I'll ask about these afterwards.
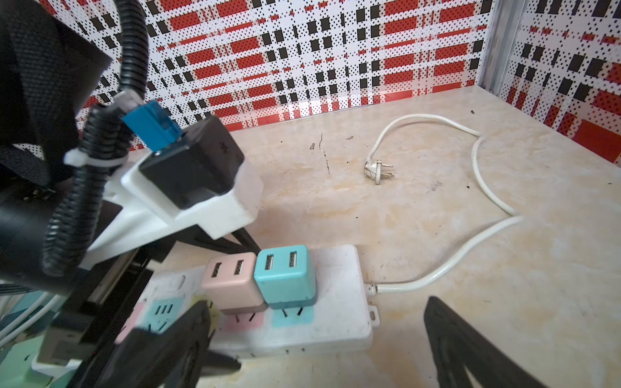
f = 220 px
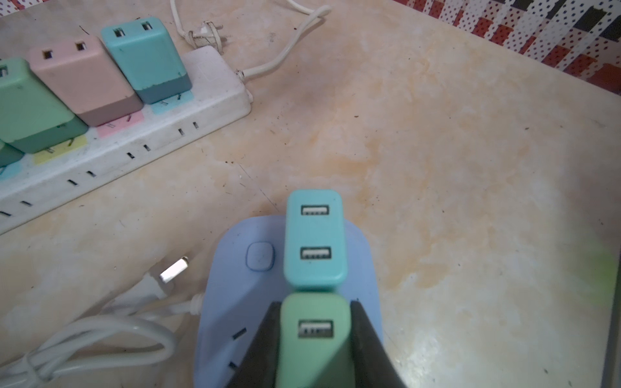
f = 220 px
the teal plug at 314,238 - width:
1.0 inches
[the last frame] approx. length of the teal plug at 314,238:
1.5 inches
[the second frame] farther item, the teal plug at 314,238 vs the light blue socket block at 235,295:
the light blue socket block
